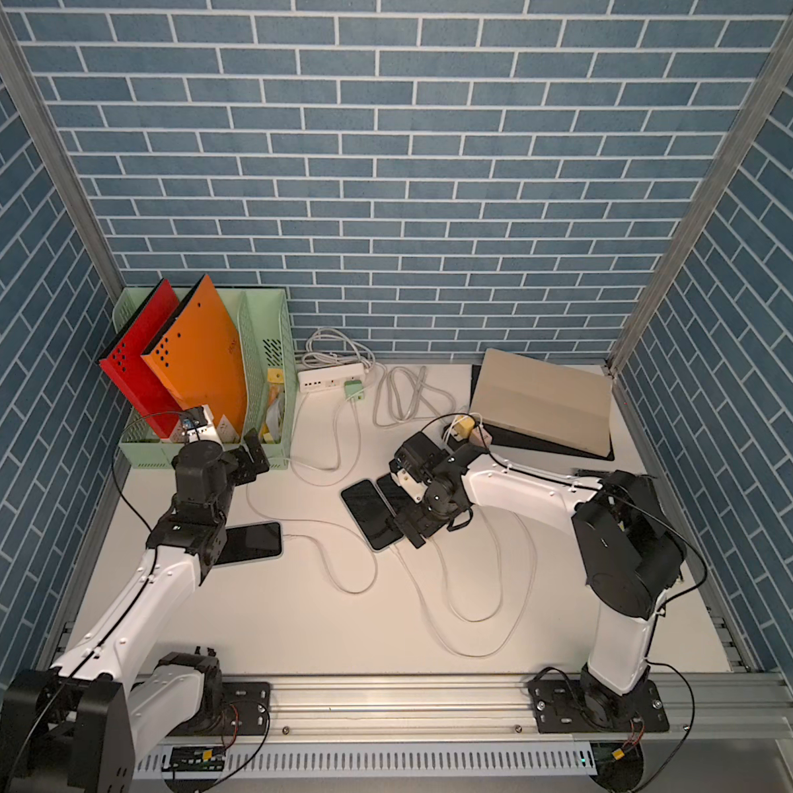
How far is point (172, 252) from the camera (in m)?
1.028
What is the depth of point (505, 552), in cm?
92.0
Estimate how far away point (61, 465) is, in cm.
90.1
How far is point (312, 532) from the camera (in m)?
0.949
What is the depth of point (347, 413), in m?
1.131
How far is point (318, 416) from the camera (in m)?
1.131
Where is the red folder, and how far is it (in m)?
(125, 361), 0.840 m
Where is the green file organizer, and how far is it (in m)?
(129, 303), 1.002 m
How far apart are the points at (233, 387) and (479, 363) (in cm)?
60.3
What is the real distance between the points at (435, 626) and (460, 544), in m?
0.163
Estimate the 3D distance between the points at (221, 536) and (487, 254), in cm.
77.8
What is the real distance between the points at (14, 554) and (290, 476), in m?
0.482
